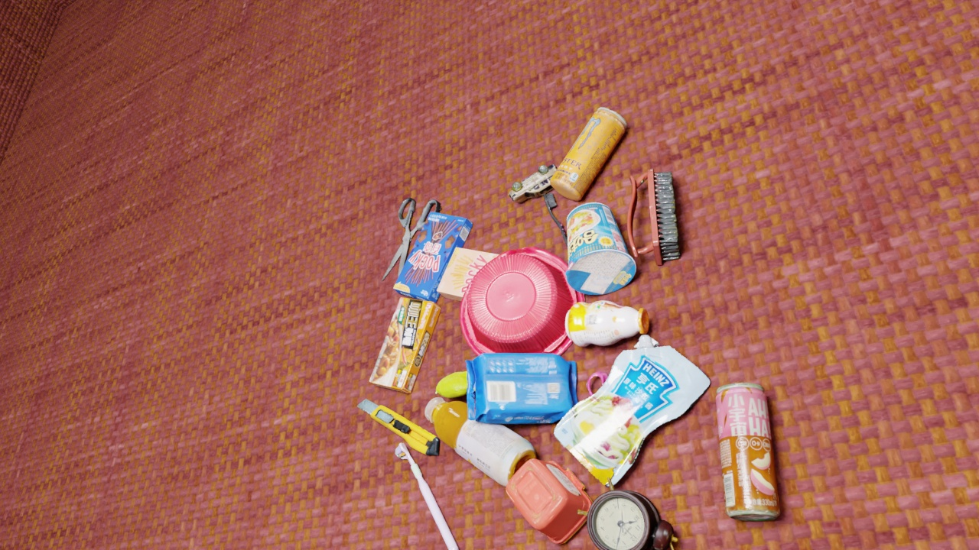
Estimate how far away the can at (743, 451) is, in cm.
80.2
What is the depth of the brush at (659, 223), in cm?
100.2
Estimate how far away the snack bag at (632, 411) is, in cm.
89.9
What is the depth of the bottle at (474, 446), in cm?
98.5
